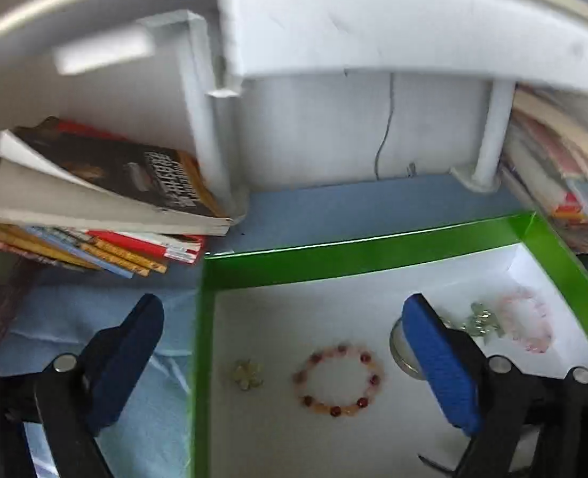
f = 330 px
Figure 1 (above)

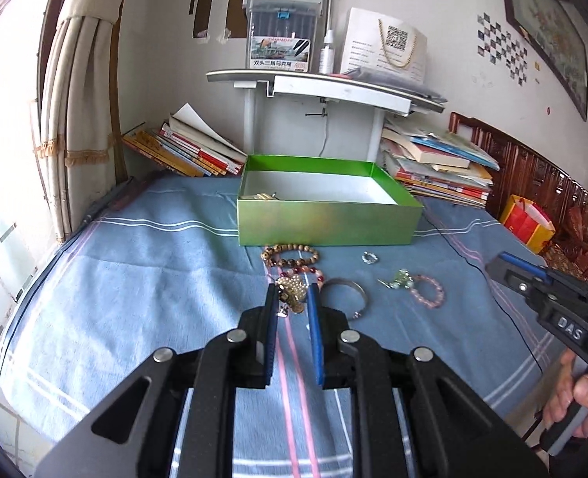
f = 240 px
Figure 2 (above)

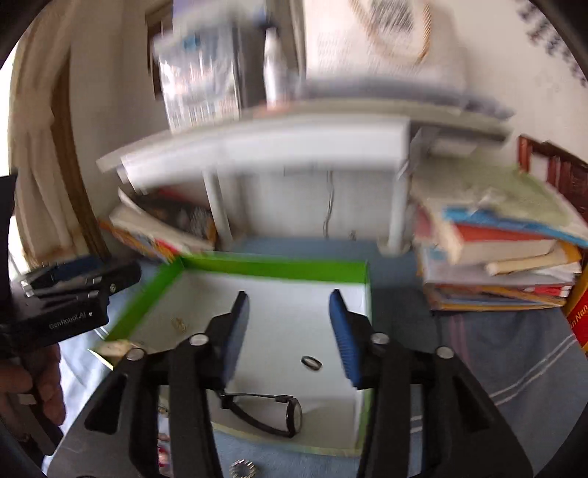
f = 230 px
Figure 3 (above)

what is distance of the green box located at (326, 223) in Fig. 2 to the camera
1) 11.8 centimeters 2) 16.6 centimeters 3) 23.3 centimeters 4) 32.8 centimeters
4

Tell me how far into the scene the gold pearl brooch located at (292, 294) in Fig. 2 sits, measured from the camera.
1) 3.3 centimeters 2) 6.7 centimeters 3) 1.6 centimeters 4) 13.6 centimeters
4

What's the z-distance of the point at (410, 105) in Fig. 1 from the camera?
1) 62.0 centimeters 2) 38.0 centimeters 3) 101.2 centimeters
2

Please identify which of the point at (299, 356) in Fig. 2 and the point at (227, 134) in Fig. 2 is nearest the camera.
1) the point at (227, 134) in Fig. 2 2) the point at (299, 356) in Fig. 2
2

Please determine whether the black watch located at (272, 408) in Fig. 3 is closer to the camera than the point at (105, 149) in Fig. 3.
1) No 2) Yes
2

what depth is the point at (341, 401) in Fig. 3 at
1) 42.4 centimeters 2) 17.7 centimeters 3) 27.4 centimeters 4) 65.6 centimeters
2

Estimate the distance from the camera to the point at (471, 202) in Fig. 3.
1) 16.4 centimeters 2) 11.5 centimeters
1

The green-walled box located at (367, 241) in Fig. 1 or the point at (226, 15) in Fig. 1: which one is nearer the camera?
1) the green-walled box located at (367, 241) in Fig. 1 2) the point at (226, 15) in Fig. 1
2

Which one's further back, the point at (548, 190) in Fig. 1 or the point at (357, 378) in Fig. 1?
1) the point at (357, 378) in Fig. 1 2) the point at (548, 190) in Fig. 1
2

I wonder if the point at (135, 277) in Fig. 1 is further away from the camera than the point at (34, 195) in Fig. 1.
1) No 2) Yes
2

